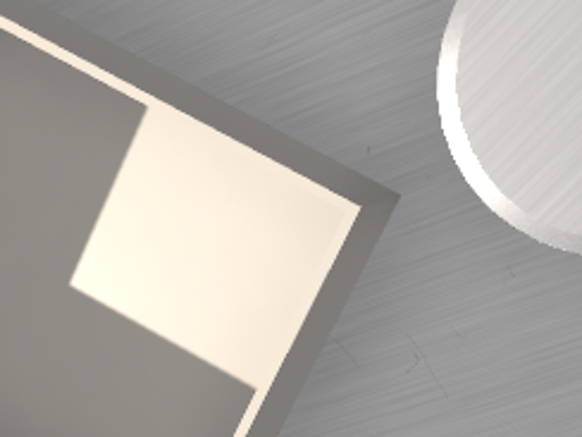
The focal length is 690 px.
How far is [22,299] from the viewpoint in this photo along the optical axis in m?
0.296

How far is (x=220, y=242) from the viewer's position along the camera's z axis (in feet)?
0.890

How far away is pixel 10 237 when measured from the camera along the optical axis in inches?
11.63

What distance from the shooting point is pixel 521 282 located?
0.799 feet

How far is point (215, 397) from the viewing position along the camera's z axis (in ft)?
0.907

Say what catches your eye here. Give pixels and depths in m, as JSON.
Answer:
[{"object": "bin", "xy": [15, 278], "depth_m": 0.296}]

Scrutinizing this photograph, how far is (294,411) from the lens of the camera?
10.67 inches

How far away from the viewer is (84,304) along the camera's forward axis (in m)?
0.289

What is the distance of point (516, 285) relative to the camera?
0.244 m
